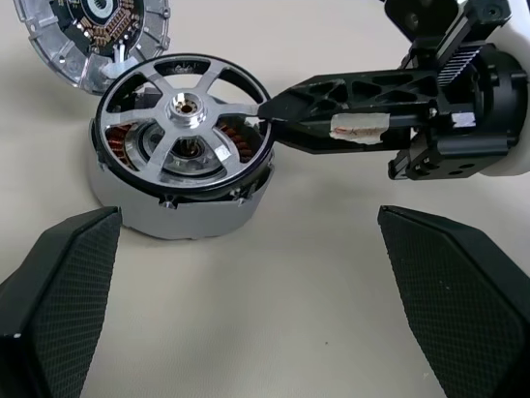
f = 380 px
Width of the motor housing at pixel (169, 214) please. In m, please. Somewhere near 0.081 meters.
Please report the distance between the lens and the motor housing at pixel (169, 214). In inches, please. The camera is 6.5 inches from the motor housing at pixel (169, 214).
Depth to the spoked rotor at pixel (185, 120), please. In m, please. Around 0.171 meters.
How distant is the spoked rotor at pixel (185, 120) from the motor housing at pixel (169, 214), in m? 0.043 meters or so.
